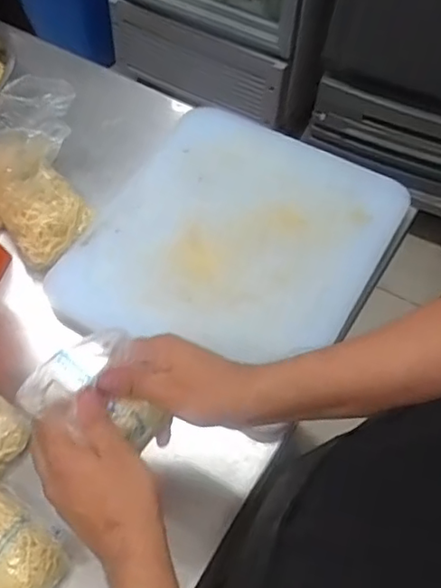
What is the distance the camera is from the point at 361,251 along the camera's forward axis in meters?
0.762

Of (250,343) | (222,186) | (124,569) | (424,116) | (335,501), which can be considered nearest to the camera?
(335,501)

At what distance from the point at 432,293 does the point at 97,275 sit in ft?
3.708

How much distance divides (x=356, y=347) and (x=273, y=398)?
0.249ft

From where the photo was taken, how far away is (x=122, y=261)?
75.8cm

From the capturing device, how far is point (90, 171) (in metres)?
0.871

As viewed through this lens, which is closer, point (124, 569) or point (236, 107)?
point (124, 569)

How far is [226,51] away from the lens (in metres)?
1.698

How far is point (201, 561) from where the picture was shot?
25.19 inches

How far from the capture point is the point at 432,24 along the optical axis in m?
1.063

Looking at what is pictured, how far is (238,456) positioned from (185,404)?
0.204 m

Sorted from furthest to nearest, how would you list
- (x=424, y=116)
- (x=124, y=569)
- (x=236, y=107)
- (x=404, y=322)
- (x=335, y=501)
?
(x=236, y=107) > (x=424, y=116) > (x=404, y=322) > (x=124, y=569) > (x=335, y=501)

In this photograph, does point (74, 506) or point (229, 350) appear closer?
point (74, 506)

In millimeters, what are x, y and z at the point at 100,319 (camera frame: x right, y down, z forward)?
(-146, 30, 727)

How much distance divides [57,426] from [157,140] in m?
0.534

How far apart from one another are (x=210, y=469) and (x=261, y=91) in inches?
51.98

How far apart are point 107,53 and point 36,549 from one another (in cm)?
169.9

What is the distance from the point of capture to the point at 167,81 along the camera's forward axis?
1.893 m

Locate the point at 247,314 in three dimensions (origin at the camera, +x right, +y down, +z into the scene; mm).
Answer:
(29, 24, 723)

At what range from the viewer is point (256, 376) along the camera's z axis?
496mm

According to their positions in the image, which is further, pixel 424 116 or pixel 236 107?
pixel 236 107

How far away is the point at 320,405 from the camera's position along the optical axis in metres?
0.489

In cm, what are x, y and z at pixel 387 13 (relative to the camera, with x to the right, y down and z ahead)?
(27.7, -47.3, 103.1)
